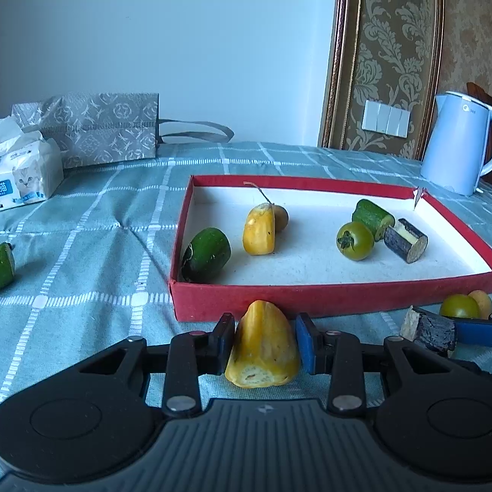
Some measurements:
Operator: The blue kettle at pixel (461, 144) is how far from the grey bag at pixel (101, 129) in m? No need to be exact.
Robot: 0.73 meters
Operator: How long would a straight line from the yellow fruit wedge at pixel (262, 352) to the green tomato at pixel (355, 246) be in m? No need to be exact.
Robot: 0.15 meters
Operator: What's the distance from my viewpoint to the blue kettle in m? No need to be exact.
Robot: 0.49 meters
